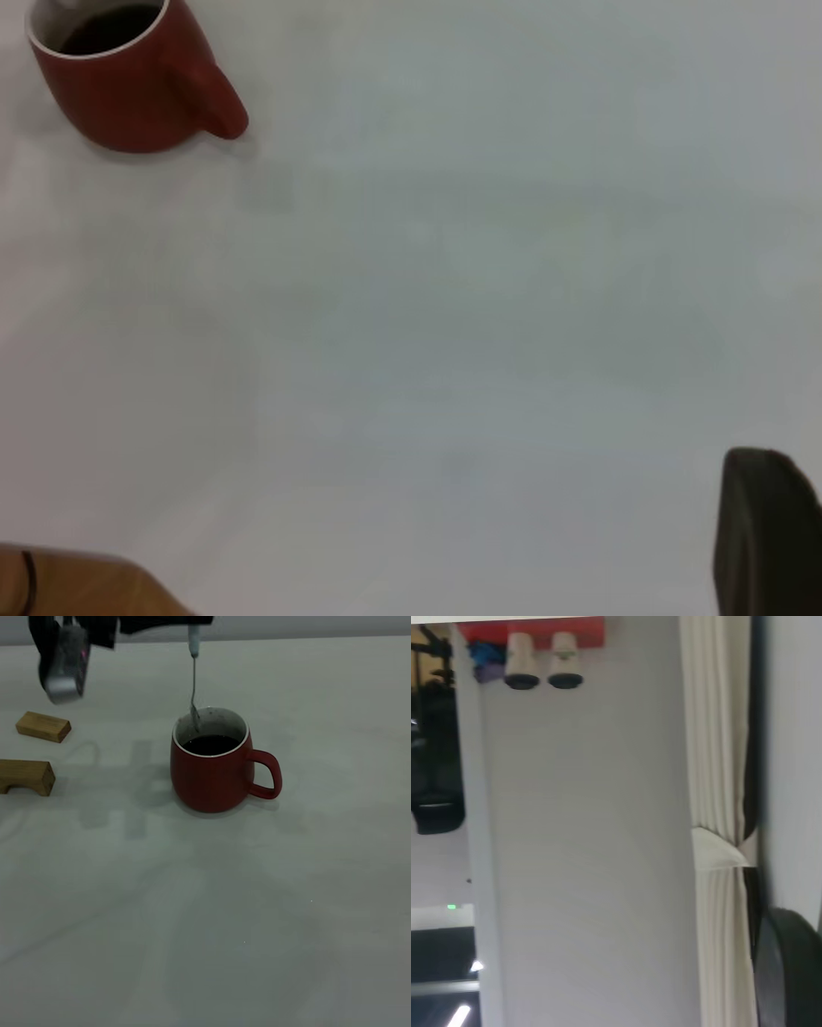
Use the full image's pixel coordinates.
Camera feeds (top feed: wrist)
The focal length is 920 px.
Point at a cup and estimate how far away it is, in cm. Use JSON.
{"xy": [129, 72], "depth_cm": 51.4}
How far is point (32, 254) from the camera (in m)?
0.546
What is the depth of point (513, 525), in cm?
46.5
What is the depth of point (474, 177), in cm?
56.8
